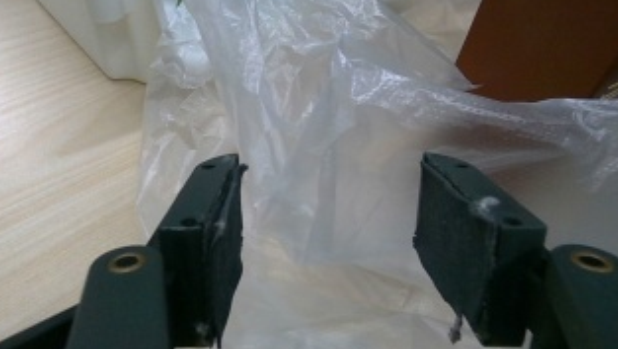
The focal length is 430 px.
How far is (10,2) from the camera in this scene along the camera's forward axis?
316mm

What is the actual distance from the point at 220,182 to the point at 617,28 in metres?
0.12

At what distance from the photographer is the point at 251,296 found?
186mm

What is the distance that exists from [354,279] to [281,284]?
1.31 inches

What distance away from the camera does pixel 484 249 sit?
74 mm

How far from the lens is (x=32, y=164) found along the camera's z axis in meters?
0.22

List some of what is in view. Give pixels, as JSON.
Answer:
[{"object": "bag", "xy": [320, 87]}]

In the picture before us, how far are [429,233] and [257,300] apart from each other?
109 mm

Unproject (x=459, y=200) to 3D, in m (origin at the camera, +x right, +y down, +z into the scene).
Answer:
(0.029, 0.005, 0.083)

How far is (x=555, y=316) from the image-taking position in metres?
0.07

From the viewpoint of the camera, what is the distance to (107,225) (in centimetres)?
20.0

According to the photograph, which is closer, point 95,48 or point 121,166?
point 121,166

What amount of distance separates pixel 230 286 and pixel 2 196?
0.18 m

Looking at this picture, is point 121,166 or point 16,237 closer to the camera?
point 16,237

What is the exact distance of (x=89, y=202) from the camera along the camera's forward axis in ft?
0.68

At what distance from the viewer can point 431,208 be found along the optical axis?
0.10 m

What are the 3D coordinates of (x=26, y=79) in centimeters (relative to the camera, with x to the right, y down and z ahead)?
(-17.8, -6.0, 26.1)

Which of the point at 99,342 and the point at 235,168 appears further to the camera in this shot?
the point at 235,168
